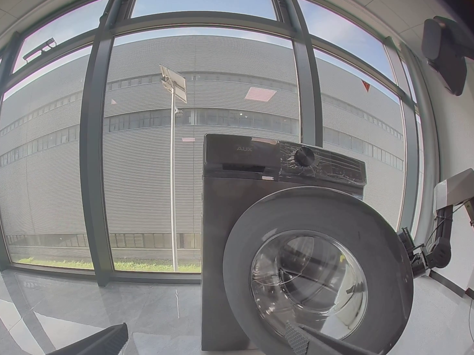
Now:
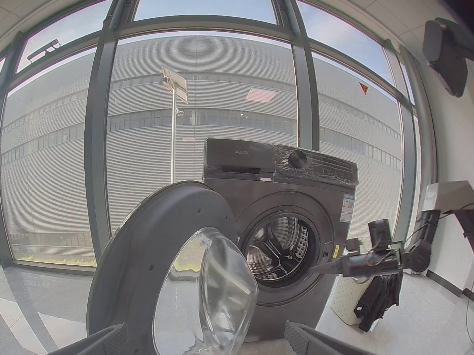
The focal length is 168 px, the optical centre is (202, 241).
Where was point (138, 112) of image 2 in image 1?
[136, 111]
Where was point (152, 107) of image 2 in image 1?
[151, 107]
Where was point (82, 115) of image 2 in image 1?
[79, 116]
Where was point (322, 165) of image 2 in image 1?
[330, 163]
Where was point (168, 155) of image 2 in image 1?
[167, 156]
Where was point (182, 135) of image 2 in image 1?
[181, 135]
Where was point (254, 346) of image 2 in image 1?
[257, 354]
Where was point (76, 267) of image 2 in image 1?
[73, 270]
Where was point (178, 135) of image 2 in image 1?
[177, 135]
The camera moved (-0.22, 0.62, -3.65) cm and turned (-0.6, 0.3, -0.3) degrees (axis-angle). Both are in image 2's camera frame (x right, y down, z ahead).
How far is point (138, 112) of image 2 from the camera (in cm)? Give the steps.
Match in image 1: (136, 111)
Lens distortion: too large to triangulate
Depth ≈ 92.9 cm
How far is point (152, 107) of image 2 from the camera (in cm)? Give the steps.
Match in image 1: (151, 107)
Lens distortion: too large to triangulate
Depth ≈ 92.2 cm
